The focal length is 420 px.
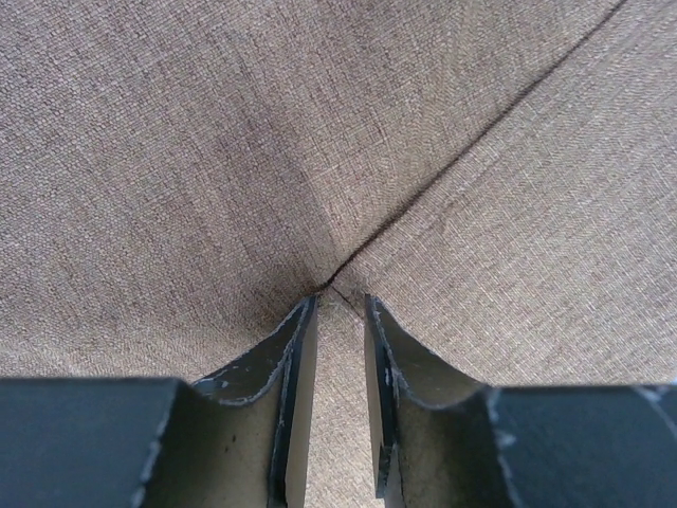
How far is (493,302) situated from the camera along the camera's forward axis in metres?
0.167

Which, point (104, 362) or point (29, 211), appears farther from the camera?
point (104, 362)

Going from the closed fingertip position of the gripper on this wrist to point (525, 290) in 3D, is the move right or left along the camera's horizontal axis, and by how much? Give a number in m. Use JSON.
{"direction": "right", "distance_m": 0.075}

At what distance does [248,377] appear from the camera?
0.079 m

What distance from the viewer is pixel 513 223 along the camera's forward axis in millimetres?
153

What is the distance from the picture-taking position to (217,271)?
0.140 metres

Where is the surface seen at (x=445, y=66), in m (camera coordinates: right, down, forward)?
(0.031, -0.058, 0.127)

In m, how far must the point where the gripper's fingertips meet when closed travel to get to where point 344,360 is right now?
0.027

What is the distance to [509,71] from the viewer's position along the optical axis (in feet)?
0.428

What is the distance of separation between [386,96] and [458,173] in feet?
0.118

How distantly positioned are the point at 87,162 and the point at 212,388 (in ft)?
0.287

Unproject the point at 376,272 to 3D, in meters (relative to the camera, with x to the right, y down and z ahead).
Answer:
(0.011, 0.006, 0.150)

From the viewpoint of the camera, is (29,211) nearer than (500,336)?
Yes

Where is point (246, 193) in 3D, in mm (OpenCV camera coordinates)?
(-31, -20, 131)

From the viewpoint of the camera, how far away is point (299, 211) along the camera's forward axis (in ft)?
0.448

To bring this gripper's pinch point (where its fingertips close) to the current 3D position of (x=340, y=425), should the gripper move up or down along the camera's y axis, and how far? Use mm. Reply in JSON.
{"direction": "down", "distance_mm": 55}

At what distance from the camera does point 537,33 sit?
0.419 feet

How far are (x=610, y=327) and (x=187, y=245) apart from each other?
180 millimetres

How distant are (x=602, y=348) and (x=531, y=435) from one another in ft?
0.623

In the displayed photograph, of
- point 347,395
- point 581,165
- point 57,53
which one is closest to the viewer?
point 57,53

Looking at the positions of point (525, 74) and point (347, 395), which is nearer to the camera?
point (525, 74)

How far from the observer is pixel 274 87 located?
0.121m

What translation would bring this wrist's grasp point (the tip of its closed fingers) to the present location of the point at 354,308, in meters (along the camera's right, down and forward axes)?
(0.006, 0.001, 0.006)

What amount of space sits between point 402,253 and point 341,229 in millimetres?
25

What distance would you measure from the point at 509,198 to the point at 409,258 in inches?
1.64

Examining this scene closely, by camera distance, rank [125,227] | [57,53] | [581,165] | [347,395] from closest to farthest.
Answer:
[57,53] → [125,227] → [581,165] → [347,395]

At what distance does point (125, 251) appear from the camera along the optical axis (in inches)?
5.21
